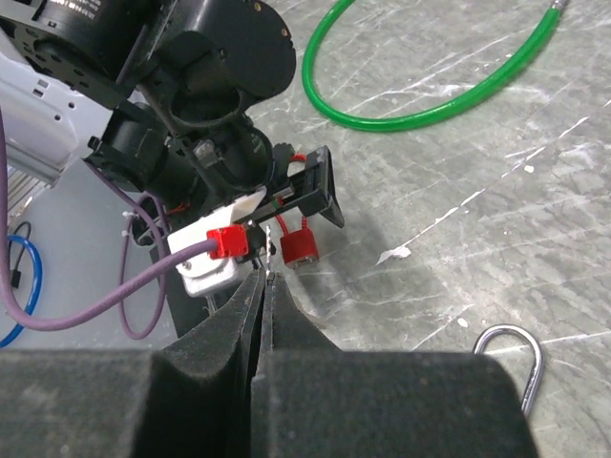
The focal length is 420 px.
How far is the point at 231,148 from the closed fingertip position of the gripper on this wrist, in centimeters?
17.3

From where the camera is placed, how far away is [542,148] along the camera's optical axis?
361mm

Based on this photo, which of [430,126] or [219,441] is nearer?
[219,441]

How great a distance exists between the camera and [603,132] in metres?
0.344

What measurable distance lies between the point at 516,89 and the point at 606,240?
16.2cm

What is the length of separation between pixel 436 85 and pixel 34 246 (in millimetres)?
669

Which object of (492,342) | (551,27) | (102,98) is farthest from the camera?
(551,27)

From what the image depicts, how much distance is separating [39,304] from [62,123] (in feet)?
1.145

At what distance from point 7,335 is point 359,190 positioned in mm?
593

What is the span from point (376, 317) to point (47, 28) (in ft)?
1.040

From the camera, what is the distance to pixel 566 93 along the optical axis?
0.369 m

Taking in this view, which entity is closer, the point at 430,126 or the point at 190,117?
the point at 190,117

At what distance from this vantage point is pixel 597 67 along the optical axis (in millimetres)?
366

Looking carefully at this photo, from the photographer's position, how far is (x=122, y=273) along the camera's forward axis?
0.544 meters

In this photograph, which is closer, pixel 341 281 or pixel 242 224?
pixel 242 224

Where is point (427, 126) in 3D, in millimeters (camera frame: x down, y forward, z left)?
(-103, 421, -121)

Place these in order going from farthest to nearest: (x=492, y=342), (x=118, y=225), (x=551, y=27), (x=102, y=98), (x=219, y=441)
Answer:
(x=118, y=225) → (x=551, y=27) → (x=492, y=342) → (x=102, y=98) → (x=219, y=441)

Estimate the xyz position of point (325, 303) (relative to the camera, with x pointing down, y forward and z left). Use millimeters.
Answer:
(72, 398, -18)

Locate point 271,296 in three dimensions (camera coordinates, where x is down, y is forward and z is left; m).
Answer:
(0.018, 0.114, 0.009)

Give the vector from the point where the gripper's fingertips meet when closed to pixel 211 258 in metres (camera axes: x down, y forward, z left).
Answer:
(0.000, 0.106, 0.045)

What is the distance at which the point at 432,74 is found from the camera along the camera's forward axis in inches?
17.41

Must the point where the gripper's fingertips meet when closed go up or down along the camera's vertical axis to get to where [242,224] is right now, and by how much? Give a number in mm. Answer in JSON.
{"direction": "up", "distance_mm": 21}

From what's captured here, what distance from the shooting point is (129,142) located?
427mm

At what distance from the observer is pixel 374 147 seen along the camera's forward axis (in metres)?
0.441

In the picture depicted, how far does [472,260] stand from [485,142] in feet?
0.375

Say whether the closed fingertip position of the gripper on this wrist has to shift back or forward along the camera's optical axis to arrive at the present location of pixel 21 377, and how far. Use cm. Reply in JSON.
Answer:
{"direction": "back", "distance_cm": 11.8}

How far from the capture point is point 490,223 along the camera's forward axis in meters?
0.357
